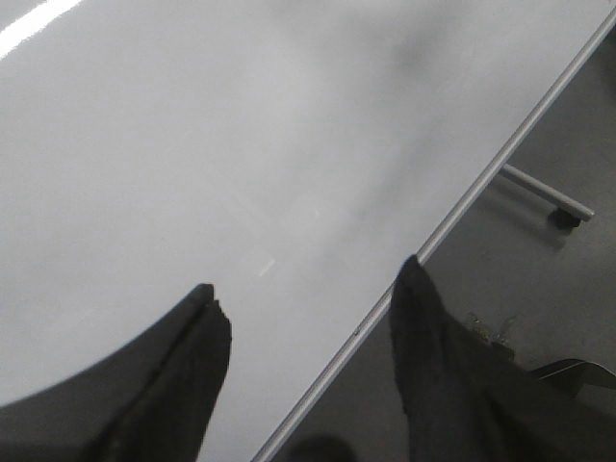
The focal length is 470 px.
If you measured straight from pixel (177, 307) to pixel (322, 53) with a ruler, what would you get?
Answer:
30.0 cm
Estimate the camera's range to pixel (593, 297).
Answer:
110.0 cm
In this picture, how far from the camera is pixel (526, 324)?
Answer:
109.1 cm
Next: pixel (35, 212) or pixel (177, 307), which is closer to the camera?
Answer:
Pixel (177, 307)
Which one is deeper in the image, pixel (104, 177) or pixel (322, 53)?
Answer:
Pixel (322, 53)
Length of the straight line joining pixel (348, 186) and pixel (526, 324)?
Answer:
87.2 cm
